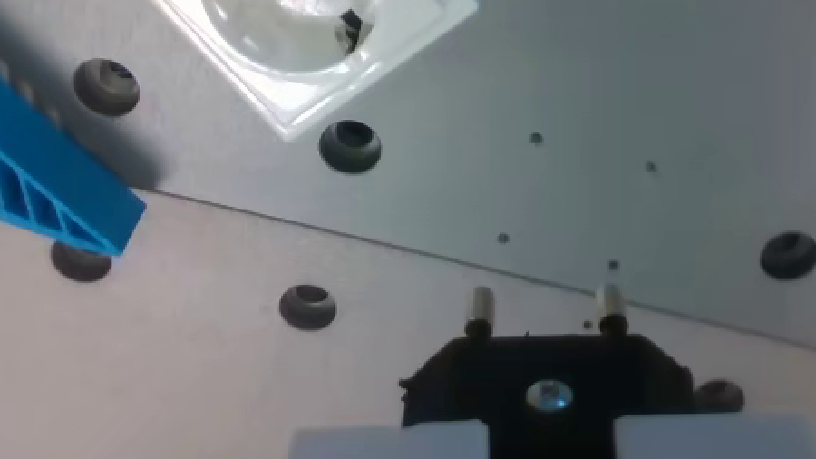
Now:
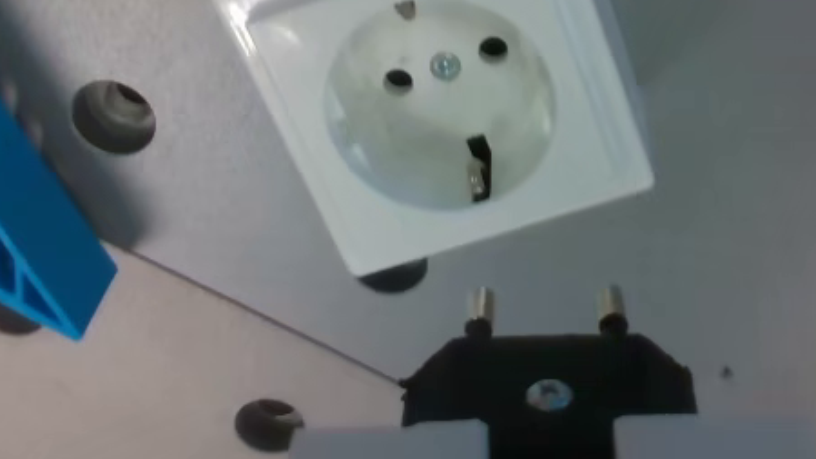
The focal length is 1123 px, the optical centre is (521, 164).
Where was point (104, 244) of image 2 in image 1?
[132, 189]
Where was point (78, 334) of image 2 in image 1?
[119, 251]
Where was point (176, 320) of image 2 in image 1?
[207, 238]
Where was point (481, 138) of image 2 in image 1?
[350, 12]
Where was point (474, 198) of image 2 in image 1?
[345, 53]
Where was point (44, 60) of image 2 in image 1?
[43, 57]
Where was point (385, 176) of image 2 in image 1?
[276, 56]
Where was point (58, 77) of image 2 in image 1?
[57, 67]
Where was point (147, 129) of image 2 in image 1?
[136, 92]
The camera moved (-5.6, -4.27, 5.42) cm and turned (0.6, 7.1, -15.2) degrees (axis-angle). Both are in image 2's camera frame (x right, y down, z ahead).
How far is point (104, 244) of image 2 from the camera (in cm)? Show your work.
Match in image 1: (132, 189)
Lens distortion: small
Corrected for the turn = (132, 189) rotated by (-0.6, -7.1, 15.2) degrees = (-24, 75)
Shift in y = 75 - 244 = -169 px
Pixels from centre = 75 - 164 = -89 px
Depth = (focal length × move down - pixels from centre × move ahead) / shift = (1123 × (-4.27) - (-89) × 5.42) / (-169) = (-4795.21 - (-482.38)) / (-169) = -4312.83 / (-169) = 25.5 cm
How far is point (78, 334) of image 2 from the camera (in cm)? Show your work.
Match in image 1: (119, 251)
Lens distortion: small
Corrected for the turn = (119, 251) rotated by (-0.6, -7.1, 15.2) degrees = (-56, 134)
Shift in y = 134 - 334 = -200 px
Pixels from centre = 134 - 164 = -30 px
Depth = (focal length × move down - pixels from centre × move ahead) / shift = (1123 × (-4.27) - (-30) × 5.42) / (-200) = (-4795.21 - (-162.6)) / (-200) = -4632.61 / (-200) = 23.2 cm
